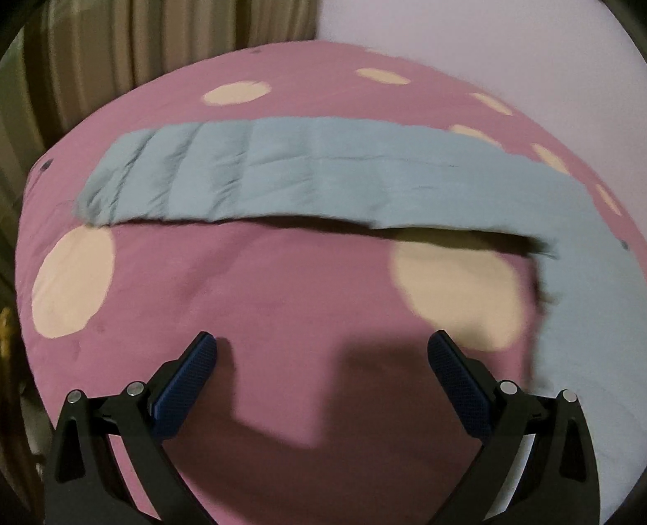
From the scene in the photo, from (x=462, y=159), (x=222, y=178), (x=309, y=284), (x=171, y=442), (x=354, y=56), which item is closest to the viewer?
(x=171, y=442)

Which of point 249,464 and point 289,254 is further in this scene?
point 289,254

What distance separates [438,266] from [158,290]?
0.177 meters

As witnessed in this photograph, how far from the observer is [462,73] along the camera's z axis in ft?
1.759

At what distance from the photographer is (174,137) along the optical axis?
0.197 metres

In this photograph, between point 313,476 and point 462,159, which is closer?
point 313,476

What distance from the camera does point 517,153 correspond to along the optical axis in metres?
0.304

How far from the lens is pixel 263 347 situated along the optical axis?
4.76 inches

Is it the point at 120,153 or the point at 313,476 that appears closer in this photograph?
the point at 313,476

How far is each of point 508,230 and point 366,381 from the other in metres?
0.149

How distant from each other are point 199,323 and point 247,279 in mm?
37

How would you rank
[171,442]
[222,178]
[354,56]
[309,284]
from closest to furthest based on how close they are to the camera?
[171,442] → [309,284] → [222,178] → [354,56]

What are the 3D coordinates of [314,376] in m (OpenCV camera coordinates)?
(-0.004, 0.055, 0.116)

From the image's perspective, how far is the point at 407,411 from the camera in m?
0.107

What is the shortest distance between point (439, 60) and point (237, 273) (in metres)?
0.864

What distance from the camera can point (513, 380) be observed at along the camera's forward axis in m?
0.114

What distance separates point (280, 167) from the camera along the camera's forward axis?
0.182m

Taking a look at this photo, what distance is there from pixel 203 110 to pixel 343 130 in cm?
20.6

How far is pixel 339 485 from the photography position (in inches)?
3.32

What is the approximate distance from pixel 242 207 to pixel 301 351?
98 millimetres

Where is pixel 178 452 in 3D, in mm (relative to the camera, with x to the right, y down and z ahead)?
(-69, 90, 82)

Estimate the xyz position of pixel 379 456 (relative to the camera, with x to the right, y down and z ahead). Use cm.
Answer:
(2.7, 9.2, 9.4)

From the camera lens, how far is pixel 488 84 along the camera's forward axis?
50.5cm
